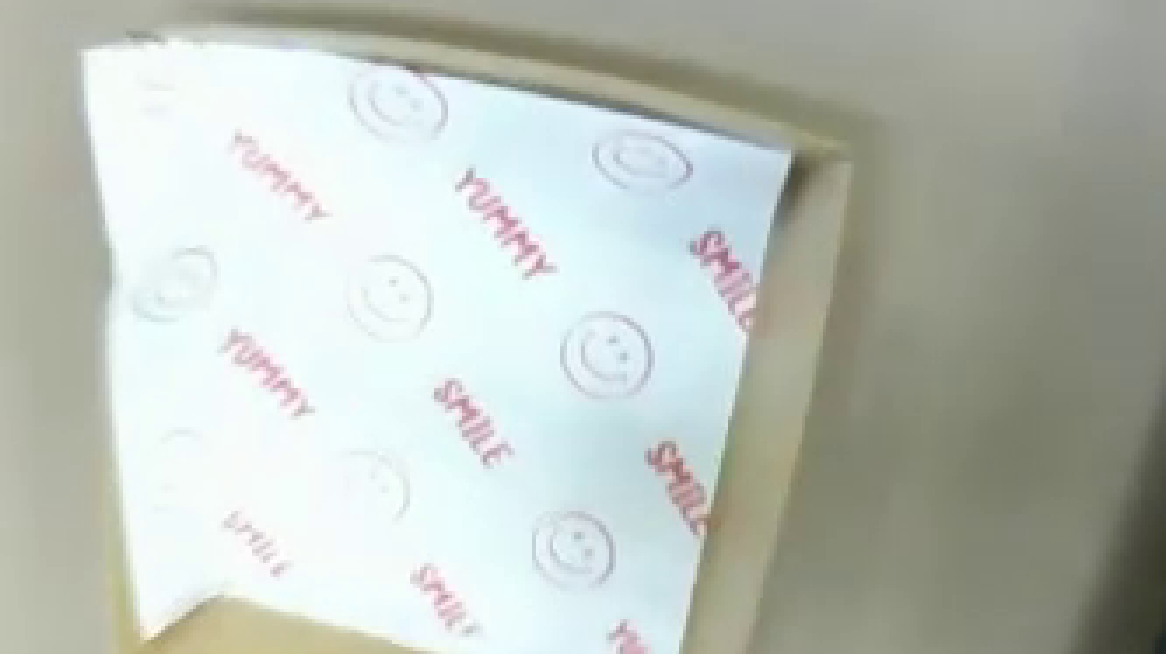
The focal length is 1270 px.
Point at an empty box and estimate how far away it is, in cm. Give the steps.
Position in the image: (449, 361)
Opposite edges: (103, 345), (790, 479)
Size in pixels = sqrt((790 - 103)^2 + (479 - 345)^2) = 700 px
Physical size: about 13.7 cm
Depth = focal length * physical size / size in pixels = 1270 * 13.7 / 700 = 24.9 cm
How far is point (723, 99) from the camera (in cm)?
22.7
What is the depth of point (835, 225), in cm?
23.1
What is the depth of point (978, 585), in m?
0.251
